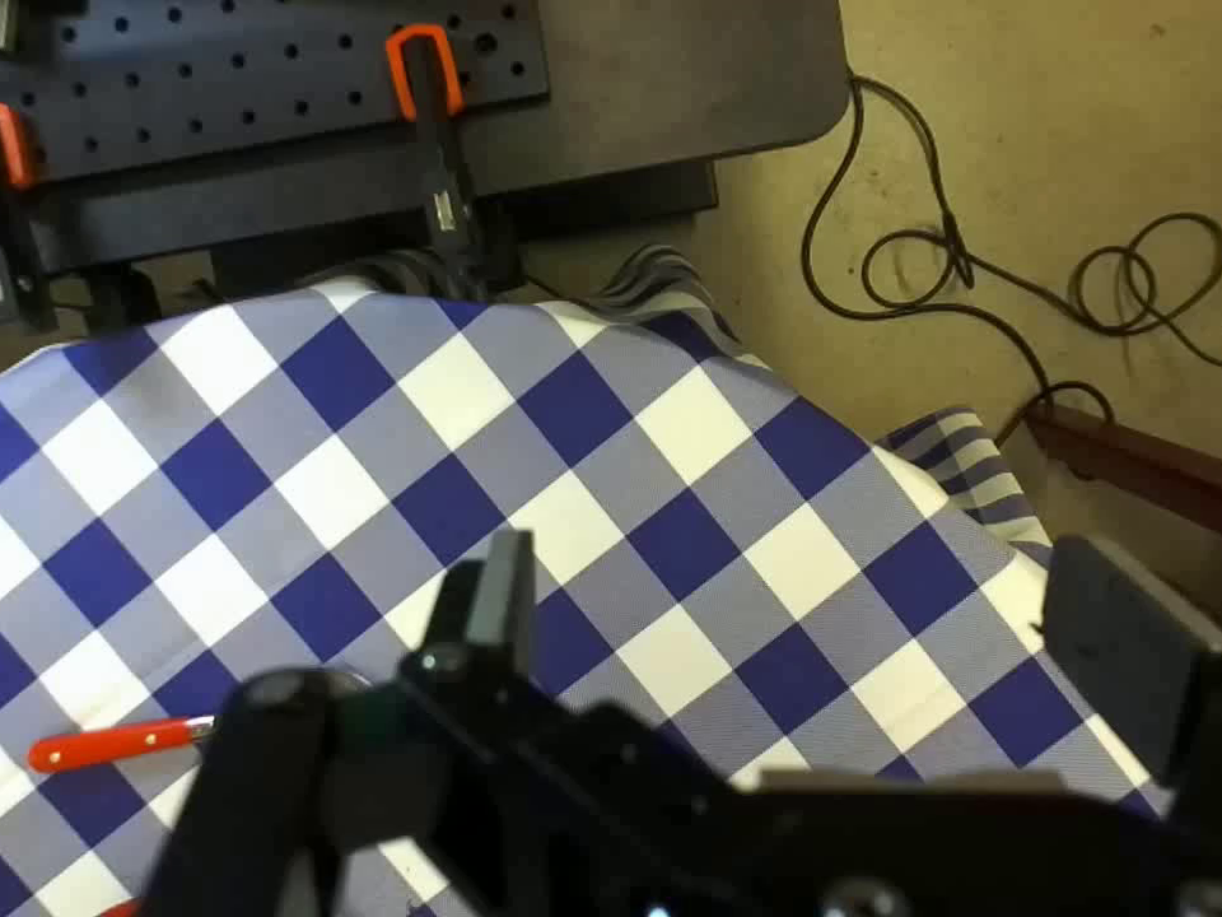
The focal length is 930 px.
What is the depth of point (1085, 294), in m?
1.14
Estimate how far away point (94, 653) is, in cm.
48.5
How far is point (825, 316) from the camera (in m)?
1.16
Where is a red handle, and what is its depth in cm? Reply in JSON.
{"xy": [75, 749], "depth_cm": 48.3}
